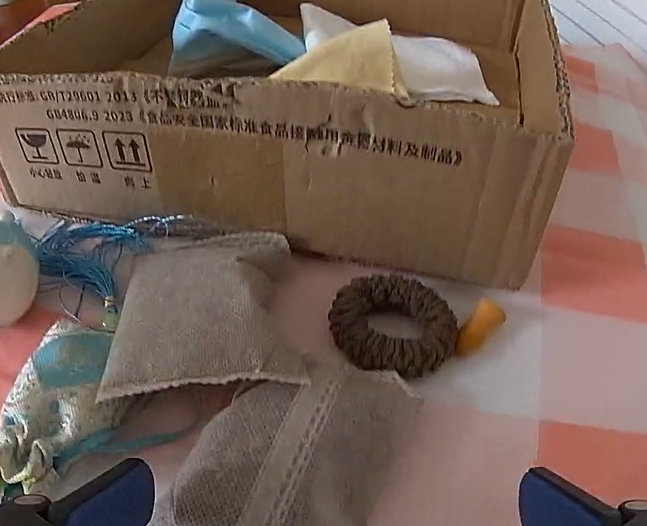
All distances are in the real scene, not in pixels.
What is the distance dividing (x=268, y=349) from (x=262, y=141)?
7.5 centimetres

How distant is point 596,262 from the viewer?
24.7 cm

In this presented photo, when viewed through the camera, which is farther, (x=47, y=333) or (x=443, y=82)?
(x=443, y=82)

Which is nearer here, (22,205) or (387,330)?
(387,330)

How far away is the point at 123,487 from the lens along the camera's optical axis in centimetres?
10.8

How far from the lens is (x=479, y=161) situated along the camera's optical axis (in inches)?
7.28

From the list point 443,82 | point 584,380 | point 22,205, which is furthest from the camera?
point 443,82

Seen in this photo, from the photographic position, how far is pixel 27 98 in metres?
0.21

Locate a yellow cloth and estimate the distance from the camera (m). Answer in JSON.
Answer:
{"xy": [351, 57], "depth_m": 0.280}

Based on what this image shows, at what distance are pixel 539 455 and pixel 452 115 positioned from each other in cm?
11.8

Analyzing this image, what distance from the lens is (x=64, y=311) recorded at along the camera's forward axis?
22.0cm

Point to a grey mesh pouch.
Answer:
(198,317)

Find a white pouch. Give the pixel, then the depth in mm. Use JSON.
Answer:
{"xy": [442, 69], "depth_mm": 319}

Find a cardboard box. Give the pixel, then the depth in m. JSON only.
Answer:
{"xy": [282, 179], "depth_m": 0.212}

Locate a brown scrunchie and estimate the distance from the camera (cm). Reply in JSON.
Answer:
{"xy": [393, 328], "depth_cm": 21.2}

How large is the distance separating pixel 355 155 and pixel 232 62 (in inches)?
6.36

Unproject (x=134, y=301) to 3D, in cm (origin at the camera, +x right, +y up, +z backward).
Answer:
(-6.9, -1.3, -19.9)

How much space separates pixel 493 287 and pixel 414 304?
4.4cm

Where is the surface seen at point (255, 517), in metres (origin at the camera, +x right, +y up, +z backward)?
(-0.019, -0.069, -0.144)

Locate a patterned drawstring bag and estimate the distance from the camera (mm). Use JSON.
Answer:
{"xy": [53, 408], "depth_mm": 163}

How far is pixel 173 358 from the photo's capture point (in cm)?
17.4

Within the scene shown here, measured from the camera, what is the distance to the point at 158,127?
20.8 centimetres

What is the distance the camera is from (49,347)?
184 mm
